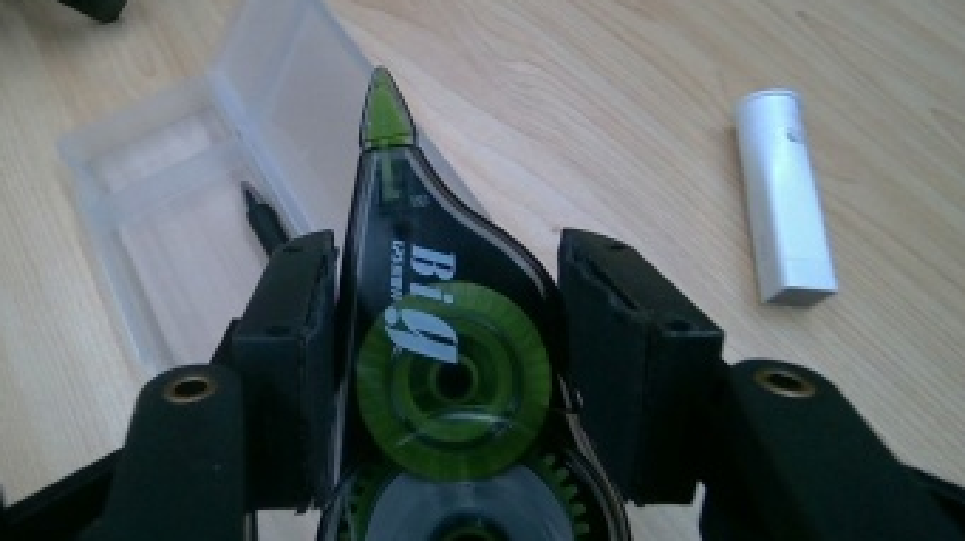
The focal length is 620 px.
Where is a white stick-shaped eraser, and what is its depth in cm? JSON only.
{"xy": [793, 264], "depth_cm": 22.3}
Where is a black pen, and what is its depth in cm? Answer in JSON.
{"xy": [261, 213], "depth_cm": 25.7}
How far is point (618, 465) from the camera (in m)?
0.076
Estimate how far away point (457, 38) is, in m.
0.308
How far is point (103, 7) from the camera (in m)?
0.310
